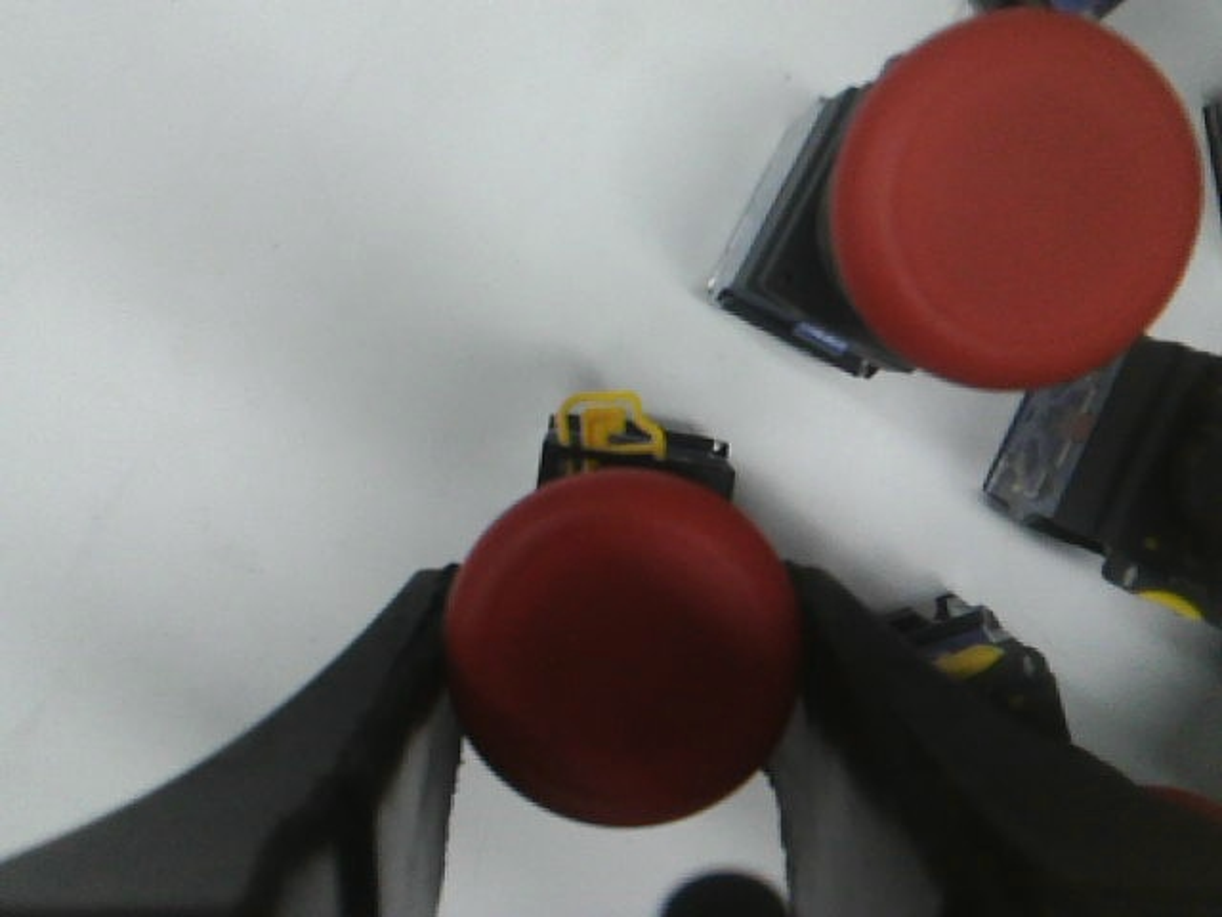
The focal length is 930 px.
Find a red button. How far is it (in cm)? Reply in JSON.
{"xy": [625, 648], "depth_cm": 10.2}
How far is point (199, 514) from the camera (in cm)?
16.9
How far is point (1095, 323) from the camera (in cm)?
9.8
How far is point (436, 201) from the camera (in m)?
0.166
